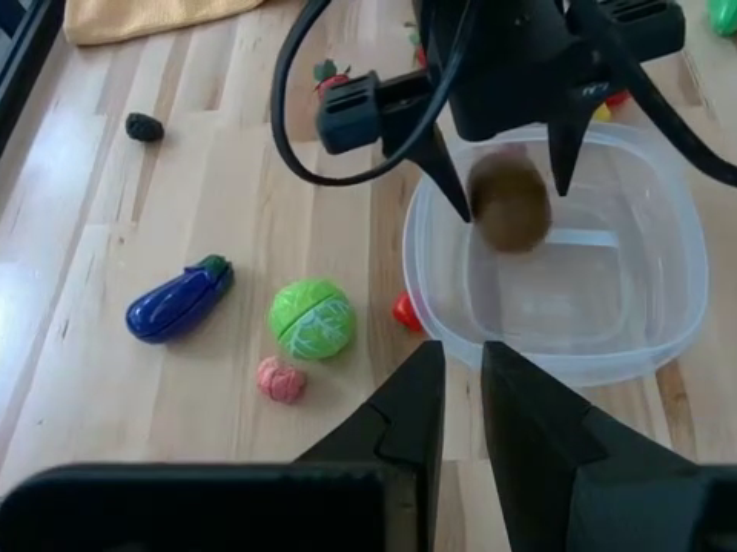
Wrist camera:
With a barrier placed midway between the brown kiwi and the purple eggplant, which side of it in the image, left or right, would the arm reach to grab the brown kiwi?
Right
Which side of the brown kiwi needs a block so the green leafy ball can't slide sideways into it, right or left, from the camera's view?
Left
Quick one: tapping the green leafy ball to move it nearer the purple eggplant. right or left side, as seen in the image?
Right
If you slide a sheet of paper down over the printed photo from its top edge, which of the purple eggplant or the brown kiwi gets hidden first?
The brown kiwi
